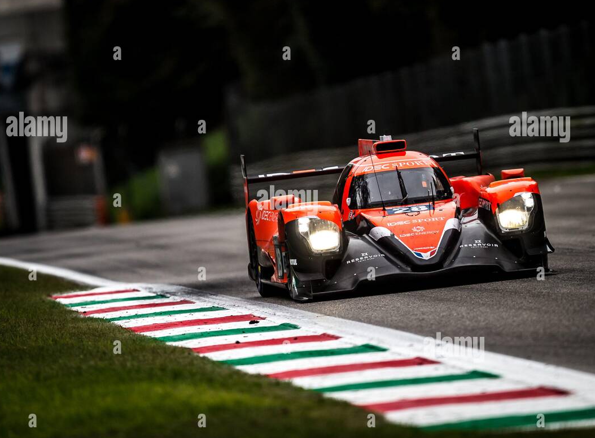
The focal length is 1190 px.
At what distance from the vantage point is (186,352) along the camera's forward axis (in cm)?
931

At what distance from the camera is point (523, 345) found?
8336 millimetres

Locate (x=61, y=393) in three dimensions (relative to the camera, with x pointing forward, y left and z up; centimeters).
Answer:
(787, 156, -116)

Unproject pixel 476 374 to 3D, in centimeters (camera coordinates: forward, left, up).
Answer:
(759, -114, -99)

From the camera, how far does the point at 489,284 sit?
37.5 ft

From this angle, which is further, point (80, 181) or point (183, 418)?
point (80, 181)

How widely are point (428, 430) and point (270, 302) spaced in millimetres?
5841

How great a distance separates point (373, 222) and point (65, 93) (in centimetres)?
5290

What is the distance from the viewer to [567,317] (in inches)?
361

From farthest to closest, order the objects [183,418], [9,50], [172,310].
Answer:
[9,50] → [172,310] → [183,418]

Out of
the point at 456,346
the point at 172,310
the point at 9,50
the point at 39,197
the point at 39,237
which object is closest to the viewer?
the point at 456,346

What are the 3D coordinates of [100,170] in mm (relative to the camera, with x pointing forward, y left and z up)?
(41112, 6830, 1681)

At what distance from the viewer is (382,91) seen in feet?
105

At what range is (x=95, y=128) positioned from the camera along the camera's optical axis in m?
51.5

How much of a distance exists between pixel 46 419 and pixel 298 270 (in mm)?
4586

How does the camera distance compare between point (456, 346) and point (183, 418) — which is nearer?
point (183, 418)

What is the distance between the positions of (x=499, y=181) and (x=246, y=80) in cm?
3491

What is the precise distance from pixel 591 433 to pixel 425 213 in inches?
221

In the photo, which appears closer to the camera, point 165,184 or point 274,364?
point 274,364

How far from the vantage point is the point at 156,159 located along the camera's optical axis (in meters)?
52.0

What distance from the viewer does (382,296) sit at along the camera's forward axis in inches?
447

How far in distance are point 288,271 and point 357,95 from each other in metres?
22.2

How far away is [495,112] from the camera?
27.5 m
